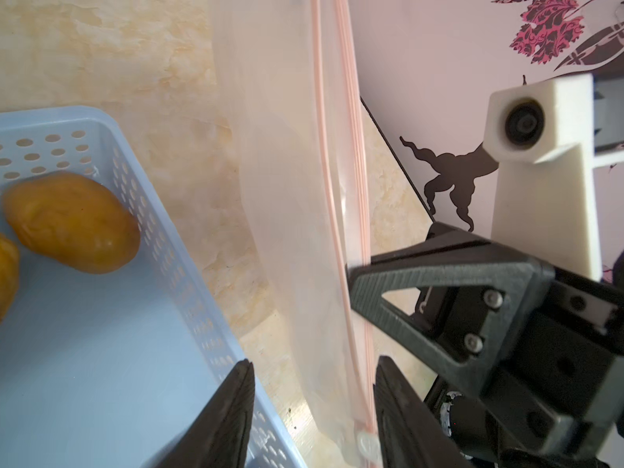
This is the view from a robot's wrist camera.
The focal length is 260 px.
- Which of these two is further from the camera: the small white slider located at (x=365, y=443), point (x=192, y=168)?
- Point (x=192, y=168)
- Judge whether point (x=113, y=394) lies more than 5 inches away from the camera. Answer yes or no.
- Yes
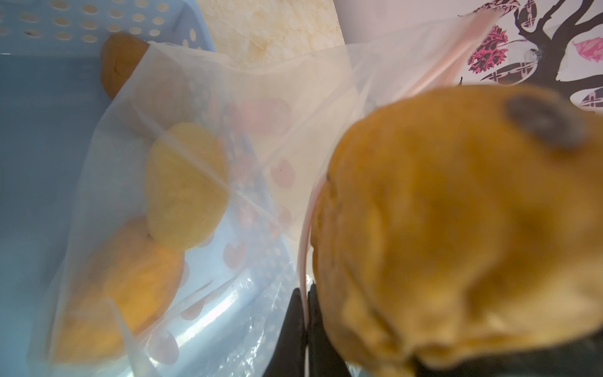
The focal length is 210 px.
- Which of these two is further from the camera: the darker potato located at (x=121, y=62), point (x=537, y=84)?
- Point (x=537, y=84)
- Judge whether point (x=123, y=24) lies more than 3.7 inches away from the camera. Answer yes or no.
- Yes
